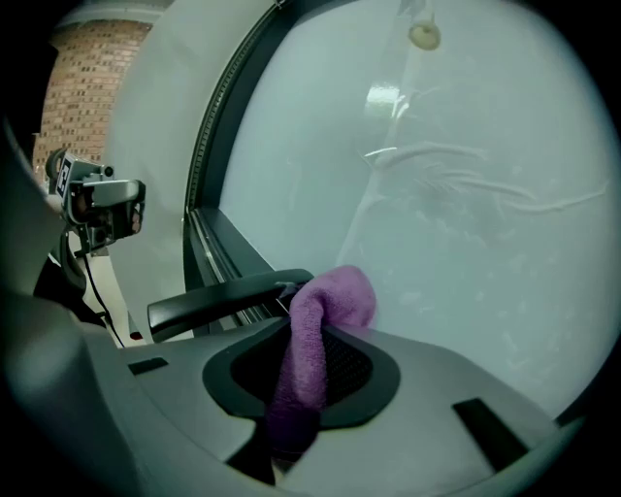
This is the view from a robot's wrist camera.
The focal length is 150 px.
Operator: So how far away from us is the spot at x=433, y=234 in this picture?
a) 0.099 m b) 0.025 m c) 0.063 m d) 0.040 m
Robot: a
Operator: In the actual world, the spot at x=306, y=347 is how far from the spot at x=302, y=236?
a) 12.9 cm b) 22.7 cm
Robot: a
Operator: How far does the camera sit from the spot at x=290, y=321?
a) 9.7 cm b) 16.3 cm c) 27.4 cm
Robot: a
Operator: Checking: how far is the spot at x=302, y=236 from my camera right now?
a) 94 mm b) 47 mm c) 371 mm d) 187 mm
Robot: d
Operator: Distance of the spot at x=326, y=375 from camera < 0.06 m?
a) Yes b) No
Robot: b
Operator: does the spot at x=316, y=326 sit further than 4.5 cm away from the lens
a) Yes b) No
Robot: a
